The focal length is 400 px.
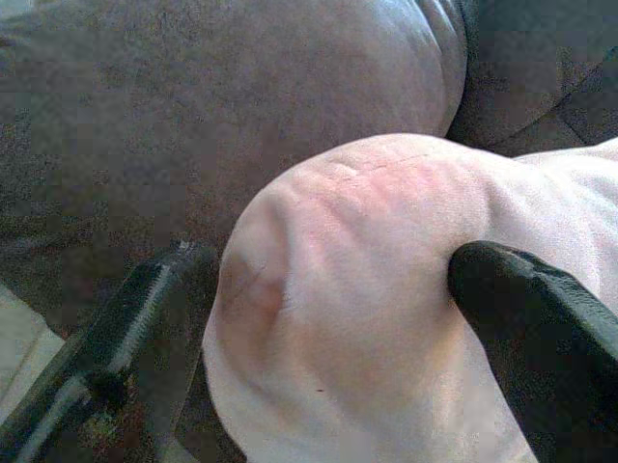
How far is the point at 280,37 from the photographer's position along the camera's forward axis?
9.32 inches

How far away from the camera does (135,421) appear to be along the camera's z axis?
60mm

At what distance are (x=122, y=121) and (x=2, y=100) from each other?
46 mm

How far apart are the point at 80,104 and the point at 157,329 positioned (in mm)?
145

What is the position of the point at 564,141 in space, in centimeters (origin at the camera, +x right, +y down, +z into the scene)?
(35.0, -12.1, 53.1)

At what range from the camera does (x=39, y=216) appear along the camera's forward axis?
0.16 metres

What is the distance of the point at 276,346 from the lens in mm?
96

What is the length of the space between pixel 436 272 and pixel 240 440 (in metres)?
0.08

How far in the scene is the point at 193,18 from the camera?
211 mm

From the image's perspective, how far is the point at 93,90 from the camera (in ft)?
0.56

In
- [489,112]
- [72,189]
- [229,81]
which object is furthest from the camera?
[489,112]

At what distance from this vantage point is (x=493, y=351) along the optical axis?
0.274 ft

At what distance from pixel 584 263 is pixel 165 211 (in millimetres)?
159

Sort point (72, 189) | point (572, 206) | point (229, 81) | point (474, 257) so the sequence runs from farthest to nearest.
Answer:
point (229, 81) → point (72, 189) → point (572, 206) → point (474, 257)

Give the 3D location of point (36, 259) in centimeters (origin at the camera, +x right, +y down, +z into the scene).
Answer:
(-12.2, 1.4, 17.1)

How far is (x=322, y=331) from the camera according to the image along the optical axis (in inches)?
3.66

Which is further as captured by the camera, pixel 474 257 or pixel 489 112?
pixel 489 112

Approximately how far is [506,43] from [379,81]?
0.997 ft

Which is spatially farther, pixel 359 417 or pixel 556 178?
pixel 556 178

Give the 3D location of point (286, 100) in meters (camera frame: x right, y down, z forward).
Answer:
(-0.014, -0.074, 0.224)

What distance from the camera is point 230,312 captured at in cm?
10.6

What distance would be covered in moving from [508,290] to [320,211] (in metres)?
0.05
